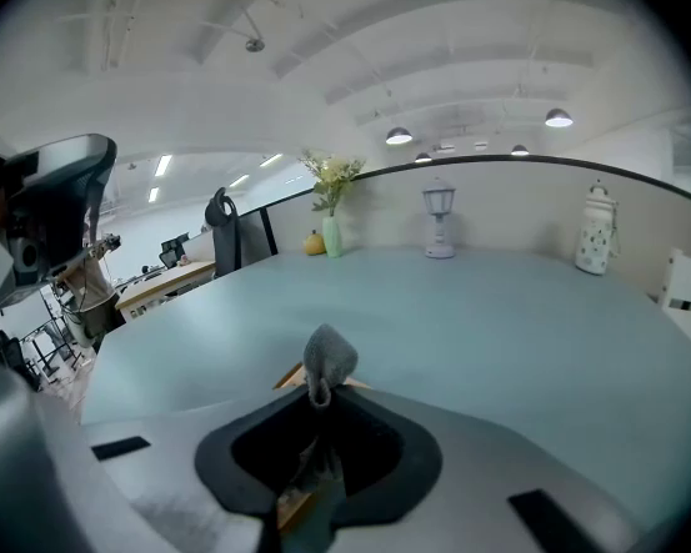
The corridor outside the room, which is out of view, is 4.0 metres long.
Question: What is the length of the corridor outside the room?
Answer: The corridor is 4.0 metres long.

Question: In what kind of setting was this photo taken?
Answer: An indoor workspace.

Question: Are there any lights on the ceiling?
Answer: Yes, there are.

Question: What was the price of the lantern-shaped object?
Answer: The photo cannot tell.

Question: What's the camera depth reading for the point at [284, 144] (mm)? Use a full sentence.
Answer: The image puts the point at [284, 144] at a depth of 2679 millimetres.

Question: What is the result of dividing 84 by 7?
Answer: Twelve.

